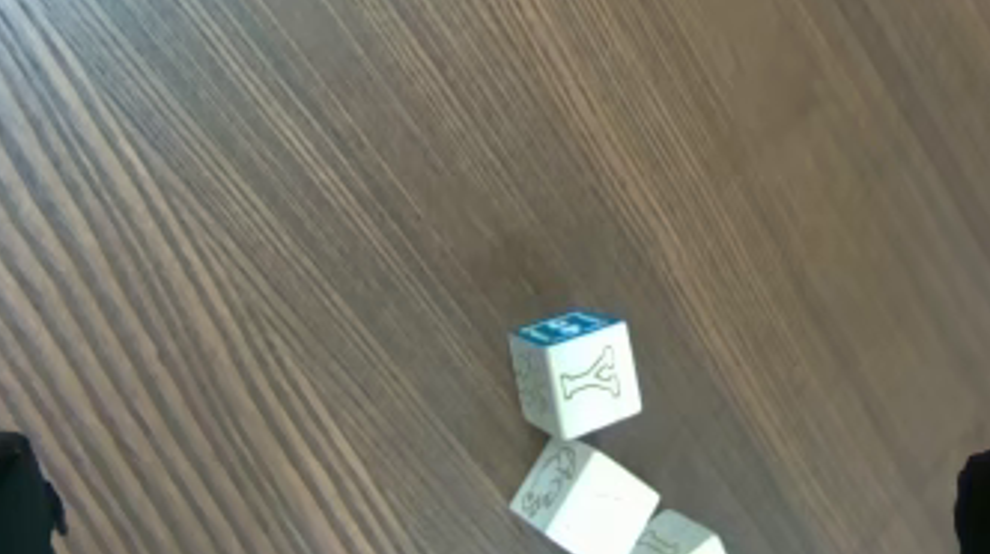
depth of the animal-marked cube @ (x=574, y=367)
Report lengths in millimeters. Number only. 298
how wide would u say the animal-marked cube @ (x=574, y=367) is
Report lengths in millimeters. Number only. 38
